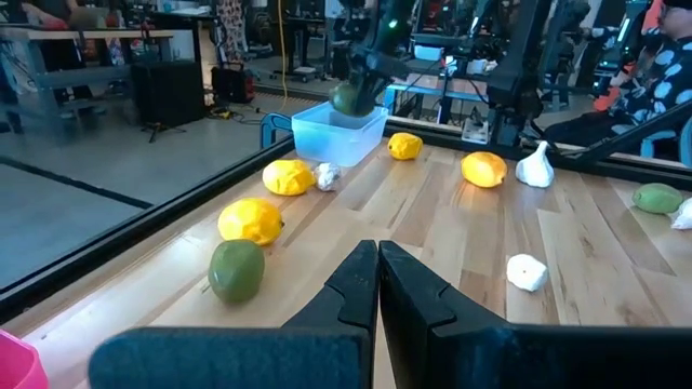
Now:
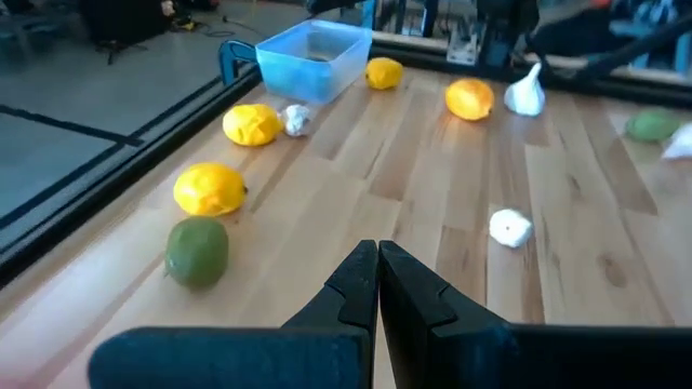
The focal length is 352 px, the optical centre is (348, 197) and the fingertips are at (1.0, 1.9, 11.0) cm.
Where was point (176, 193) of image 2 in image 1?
[221, 223]
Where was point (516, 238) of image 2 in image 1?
[533, 281]
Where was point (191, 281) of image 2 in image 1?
[230, 295]
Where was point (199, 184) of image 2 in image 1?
[243, 213]
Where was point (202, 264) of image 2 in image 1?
[241, 281]
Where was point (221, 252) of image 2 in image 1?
[258, 273]
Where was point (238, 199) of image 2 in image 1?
[275, 231]
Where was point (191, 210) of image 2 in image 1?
[234, 236]
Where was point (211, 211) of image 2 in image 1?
[251, 238]
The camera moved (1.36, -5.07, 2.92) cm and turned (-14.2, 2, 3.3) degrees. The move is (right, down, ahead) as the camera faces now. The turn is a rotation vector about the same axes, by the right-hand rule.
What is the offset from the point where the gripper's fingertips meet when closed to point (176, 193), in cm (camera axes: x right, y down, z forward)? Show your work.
Match in image 1: (221, 223)
Lens distortion: small
With the camera's turn undone = (221, 223) rotated by (14.2, -2, -3.3) degrees = (205, 143)
Shift in y = 143 − 193 = -50 px
Pixels from centre = 143 − 197 = -54 px
Depth = (focal length × move down − pixels from centre × move ahead) ÷ shift = (352 × (-5.07) − (-54) × 2.92) ÷ (-50) = (-1784.64 − (-157.68)) ÷ (-50) = -1626.96 ÷ (-50) = 32.5 cm
Right of the camera = (x − centre x) × depth ÷ focal length = (176 − 348) × 32.5 ÷ 352 = -15.9 cm
Down from the camera = (y − centre y) × depth ÷ focal length = (193 − 197) × 32.5 ÷ 352 = -0.4 cm
Offset = (right, down, depth) − fingertips = (-15.9, -0.4, 32.5) − (1.0, 1.9, 11.0) = (-16.9, -2.3, 21.5) cm
Between the fingers? no
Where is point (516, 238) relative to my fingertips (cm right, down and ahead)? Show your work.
Match in image 1: (533, 281)
Lens distortion: small
With the camera's turn undone = (533, 281) rotated by (14.2, -2, -3.3) degrees = (515, 182)
Shift in y = 182 − 238 = -56 px
Pixels from centre = 182 − 197 = -15 px
Depth = (focal length × move down − pixels from centre × move ahead) ÷ shift = (352 × (-5.07) − (-15) × 2.92) ÷ (-56) = (-1784.64 − (-43.8)) ÷ (-56) = -1740.84 ÷ (-56) = 31.1 cm
Right of the camera ≈ 15.0 cm
Down from the camera ≈ 3.6 cm
Offset = (right, down, depth) − fingertips = (15.0, 3.6, 31.1) − (1.0, 1.9, 11.0) = (14.0, 1.7, 20.1) cm
Between the fingers? no
